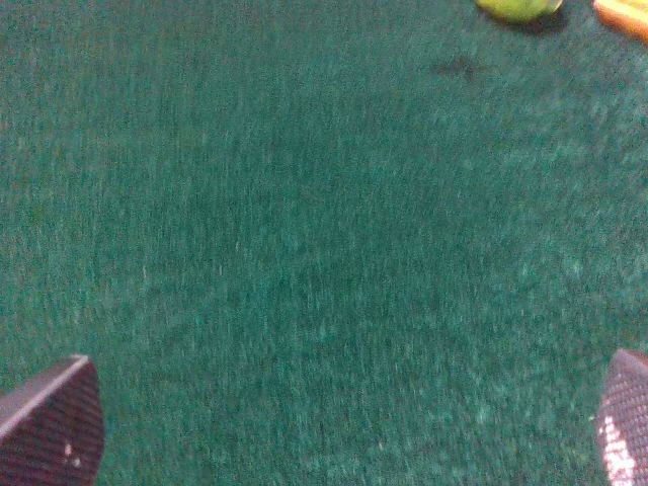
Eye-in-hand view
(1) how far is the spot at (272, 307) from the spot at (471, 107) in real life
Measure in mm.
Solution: 220 mm.
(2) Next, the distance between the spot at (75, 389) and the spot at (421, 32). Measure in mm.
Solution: 454 mm.
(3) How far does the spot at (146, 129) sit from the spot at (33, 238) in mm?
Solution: 107 mm.
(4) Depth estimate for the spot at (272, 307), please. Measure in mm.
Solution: 380 mm.
